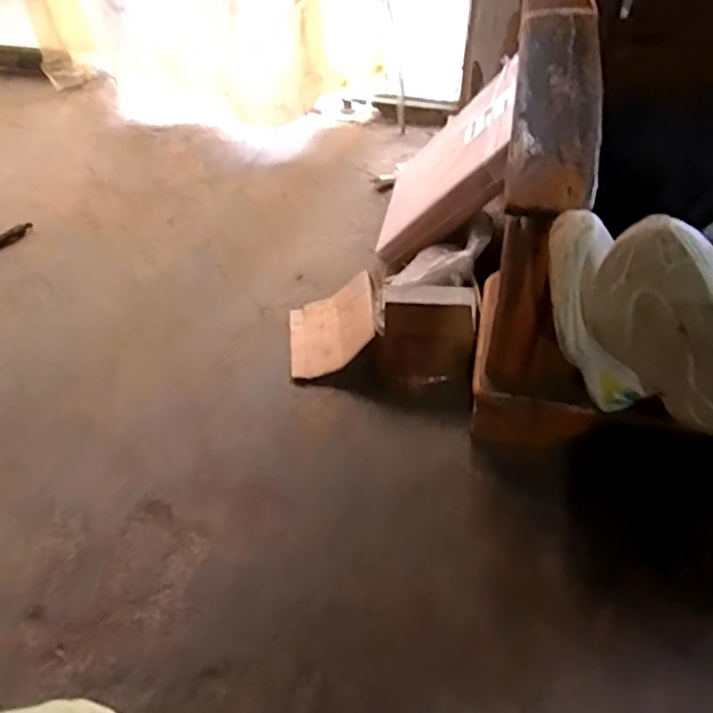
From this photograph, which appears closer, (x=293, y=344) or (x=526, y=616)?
(x=526, y=616)

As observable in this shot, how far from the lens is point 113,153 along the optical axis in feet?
4.956

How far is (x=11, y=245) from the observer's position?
131.2 centimetres

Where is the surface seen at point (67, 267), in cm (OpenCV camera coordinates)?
(-60.0, -18.4, 127.2)

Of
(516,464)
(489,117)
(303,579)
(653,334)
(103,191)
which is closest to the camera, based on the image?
(653,334)

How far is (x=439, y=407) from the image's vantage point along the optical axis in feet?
3.364

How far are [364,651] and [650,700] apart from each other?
0.346 m

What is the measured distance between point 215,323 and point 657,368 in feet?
2.686

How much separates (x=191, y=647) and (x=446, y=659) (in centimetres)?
33.6

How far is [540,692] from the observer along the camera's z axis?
0.736 meters

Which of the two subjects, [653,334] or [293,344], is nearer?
[653,334]

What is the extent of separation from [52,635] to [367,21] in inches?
56.02

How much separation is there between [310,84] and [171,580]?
113.5 centimetres

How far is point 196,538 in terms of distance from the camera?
903 mm

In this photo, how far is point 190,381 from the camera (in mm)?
1080

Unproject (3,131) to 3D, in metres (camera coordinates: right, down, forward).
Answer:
(-0.905, -0.577, 1.572)

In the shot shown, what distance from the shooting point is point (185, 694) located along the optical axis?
77.1cm

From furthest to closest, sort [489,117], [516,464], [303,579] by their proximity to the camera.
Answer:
[489,117] > [516,464] > [303,579]

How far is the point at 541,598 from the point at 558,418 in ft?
0.876

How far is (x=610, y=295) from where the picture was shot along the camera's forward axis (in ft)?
1.624

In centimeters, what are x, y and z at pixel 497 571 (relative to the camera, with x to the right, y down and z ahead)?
(20.2, 31.0, 87.9)

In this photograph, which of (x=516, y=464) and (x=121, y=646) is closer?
(x=121, y=646)

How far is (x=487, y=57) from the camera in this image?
121.7cm
